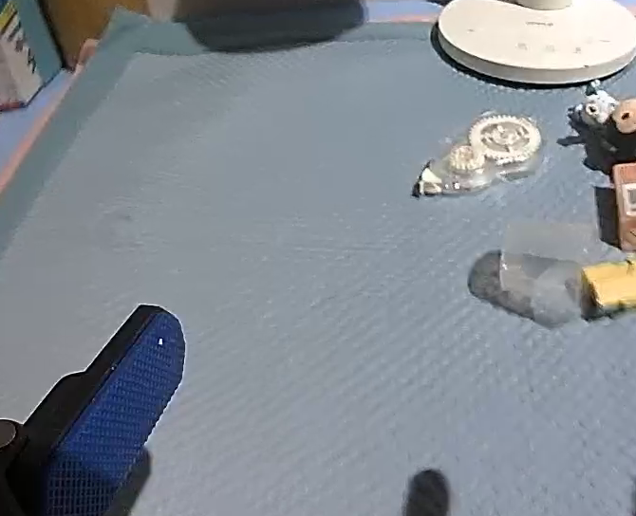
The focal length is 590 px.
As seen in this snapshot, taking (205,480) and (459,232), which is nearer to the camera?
(205,480)

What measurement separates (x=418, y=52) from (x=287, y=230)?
0.189m

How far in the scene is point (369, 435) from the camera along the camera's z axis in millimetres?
218

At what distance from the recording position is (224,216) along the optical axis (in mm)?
315

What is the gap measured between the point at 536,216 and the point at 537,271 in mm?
36

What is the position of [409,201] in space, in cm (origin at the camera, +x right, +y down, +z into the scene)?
(4.7, -2.9, 30.0)

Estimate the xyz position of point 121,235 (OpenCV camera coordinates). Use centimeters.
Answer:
(-11.0, -0.9, 31.6)

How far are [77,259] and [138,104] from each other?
0.150 meters

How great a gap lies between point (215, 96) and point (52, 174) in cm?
12.9

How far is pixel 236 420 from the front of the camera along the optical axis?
23.2cm

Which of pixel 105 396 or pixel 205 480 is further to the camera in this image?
pixel 205 480

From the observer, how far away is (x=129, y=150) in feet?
1.221

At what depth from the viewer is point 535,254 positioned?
0.854 feet

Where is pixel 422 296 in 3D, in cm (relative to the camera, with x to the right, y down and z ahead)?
(4.6, 1.8, 25.9)

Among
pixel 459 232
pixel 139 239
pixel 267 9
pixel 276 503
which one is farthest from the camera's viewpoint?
pixel 267 9

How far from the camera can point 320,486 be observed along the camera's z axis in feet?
0.678

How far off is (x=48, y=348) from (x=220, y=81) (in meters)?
0.235

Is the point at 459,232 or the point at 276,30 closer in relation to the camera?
the point at 459,232

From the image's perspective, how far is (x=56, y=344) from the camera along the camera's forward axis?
27.0cm

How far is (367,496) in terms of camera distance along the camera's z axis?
201 mm

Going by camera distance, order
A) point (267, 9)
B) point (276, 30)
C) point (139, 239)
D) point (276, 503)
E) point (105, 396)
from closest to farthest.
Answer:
point (105, 396)
point (276, 503)
point (139, 239)
point (276, 30)
point (267, 9)

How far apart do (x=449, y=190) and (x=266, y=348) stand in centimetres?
12.8

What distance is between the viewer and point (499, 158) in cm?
29.4
